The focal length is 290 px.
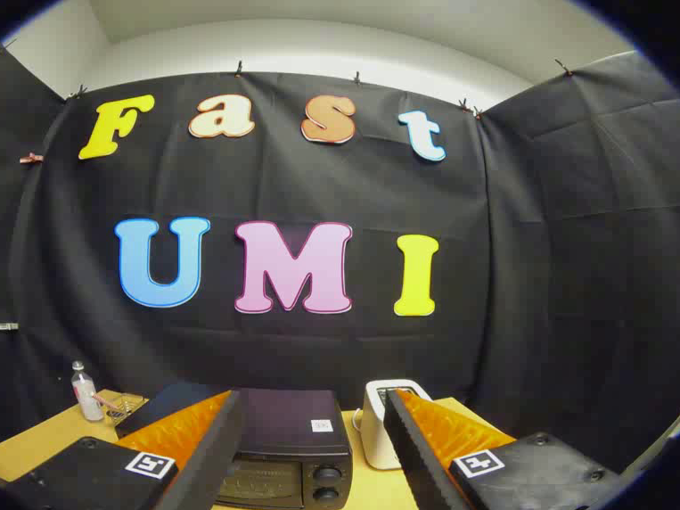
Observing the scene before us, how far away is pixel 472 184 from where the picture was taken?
43.56 inches

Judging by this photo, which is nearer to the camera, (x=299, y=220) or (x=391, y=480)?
(x=391, y=480)

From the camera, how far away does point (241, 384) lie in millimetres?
761

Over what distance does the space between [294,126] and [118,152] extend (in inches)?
25.37

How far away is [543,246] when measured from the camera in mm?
902

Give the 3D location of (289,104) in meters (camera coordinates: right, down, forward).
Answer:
(-0.171, -0.640, 0.934)

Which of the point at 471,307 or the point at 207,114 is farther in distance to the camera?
the point at 471,307

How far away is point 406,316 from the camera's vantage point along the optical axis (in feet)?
3.061

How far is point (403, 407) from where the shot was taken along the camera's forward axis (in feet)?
0.372

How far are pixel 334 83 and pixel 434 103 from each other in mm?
467

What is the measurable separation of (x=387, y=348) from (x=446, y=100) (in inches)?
51.38

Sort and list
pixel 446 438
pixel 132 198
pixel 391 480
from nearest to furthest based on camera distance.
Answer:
pixel 446 438 → pixel 391 480 → pixel 132 198

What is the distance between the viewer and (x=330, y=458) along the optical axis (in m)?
0.262

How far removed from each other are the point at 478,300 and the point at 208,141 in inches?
46.11

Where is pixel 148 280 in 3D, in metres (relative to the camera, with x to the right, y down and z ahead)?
(-0.575, 0.079, 0.742)

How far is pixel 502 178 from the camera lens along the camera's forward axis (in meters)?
1.063

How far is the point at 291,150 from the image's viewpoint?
909 millimetres
